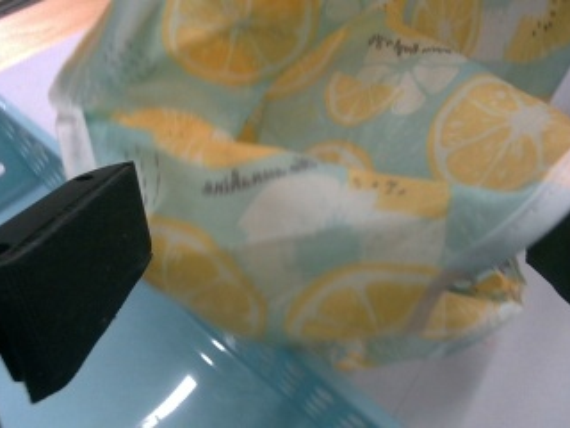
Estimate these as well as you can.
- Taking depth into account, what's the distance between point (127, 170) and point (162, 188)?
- 21 millimetres
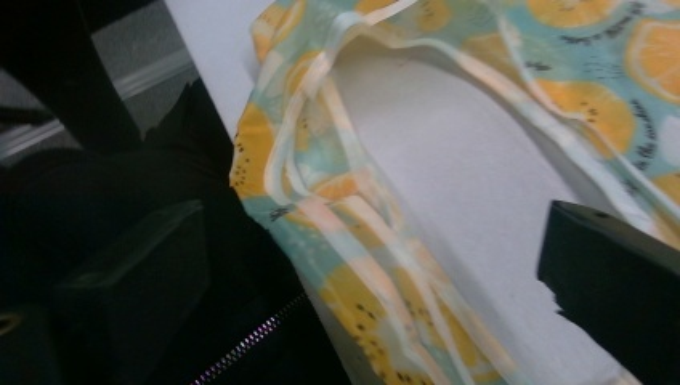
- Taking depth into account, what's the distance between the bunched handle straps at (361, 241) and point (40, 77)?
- 415 millimetres
